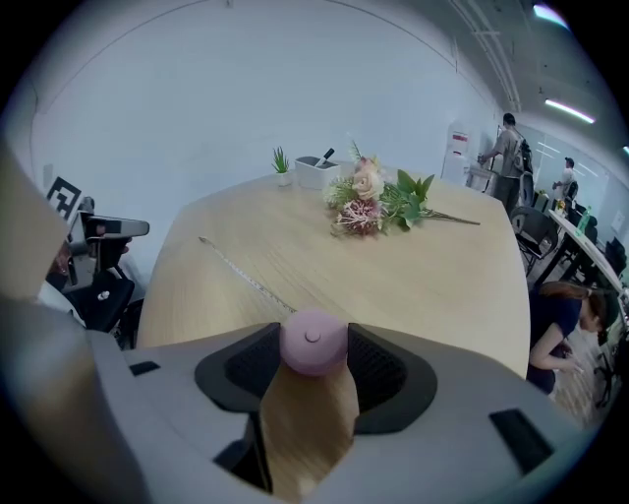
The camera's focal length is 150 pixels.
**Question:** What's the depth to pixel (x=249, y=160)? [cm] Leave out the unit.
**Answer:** 81.5

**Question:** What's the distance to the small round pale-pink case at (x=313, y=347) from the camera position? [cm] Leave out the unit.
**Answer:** 10.1

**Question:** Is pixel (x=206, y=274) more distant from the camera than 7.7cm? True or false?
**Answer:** True

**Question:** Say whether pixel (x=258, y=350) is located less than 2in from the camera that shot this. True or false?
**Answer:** False

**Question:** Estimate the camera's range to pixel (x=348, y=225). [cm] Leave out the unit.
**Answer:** 23.4

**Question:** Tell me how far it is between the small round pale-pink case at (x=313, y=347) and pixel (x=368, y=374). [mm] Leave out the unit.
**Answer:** 44

